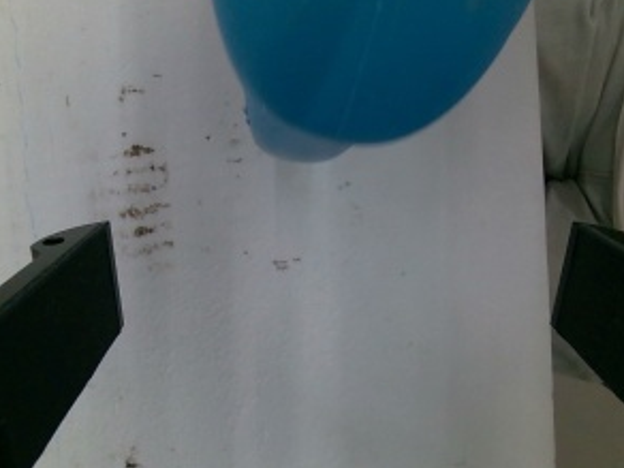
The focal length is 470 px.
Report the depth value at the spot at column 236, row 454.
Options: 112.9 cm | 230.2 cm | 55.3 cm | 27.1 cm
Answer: 27.1 cm
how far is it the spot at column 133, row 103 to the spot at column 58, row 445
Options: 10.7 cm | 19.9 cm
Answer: 19.9 cm
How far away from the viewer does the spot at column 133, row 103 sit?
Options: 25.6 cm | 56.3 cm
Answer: 25.6 cm
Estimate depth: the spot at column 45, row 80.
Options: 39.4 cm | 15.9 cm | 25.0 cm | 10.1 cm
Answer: 25.0 cm
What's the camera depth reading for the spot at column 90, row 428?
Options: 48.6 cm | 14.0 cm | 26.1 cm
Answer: 26.1 cm
